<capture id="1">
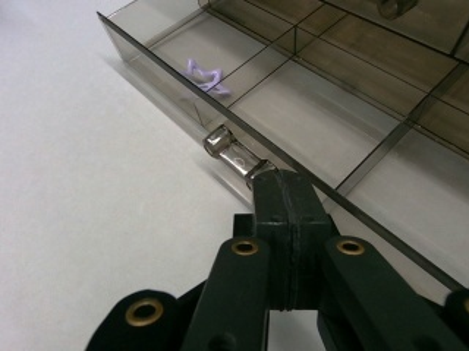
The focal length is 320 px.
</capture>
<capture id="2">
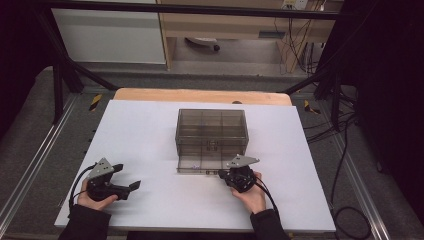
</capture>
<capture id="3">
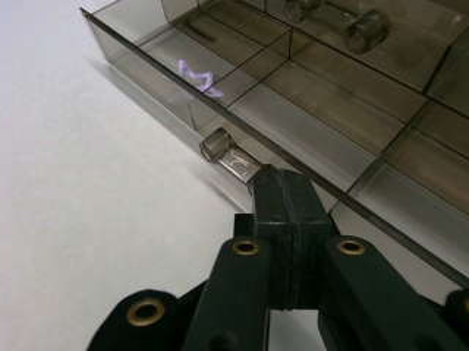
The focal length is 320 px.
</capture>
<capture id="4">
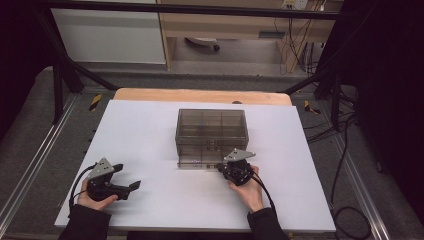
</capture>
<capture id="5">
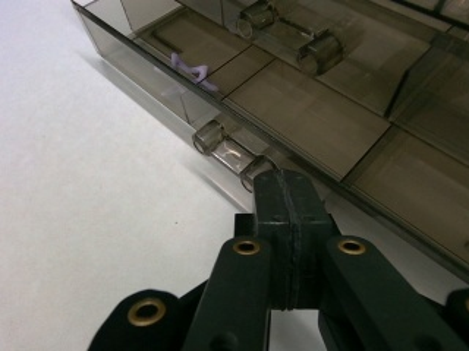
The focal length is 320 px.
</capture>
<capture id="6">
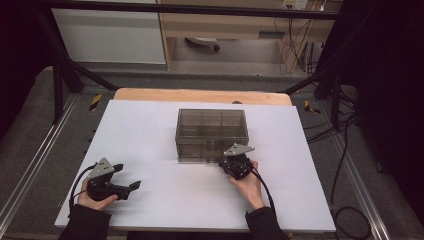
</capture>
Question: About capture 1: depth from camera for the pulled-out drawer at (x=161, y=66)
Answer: 5.6 inches from the camera.

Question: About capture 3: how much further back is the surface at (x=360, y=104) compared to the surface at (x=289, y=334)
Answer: My estimate is 1.0 inches.

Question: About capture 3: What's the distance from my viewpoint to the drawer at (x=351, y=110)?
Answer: 5.2 inches or so.

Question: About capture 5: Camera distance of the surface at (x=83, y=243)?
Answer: The camera is 4.9 inches from the surface at (x=83, y=243).

